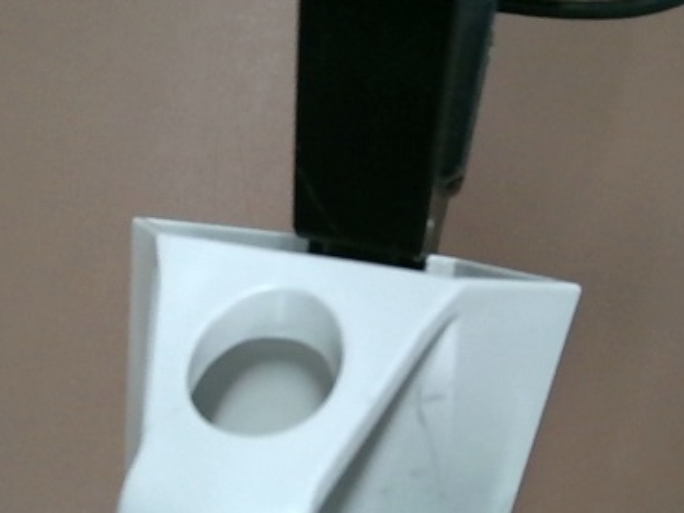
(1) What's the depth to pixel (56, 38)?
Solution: 566 mm
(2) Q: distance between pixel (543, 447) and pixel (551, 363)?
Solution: 449 mm
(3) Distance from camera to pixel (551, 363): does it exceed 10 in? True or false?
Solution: False
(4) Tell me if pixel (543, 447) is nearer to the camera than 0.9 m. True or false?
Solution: True
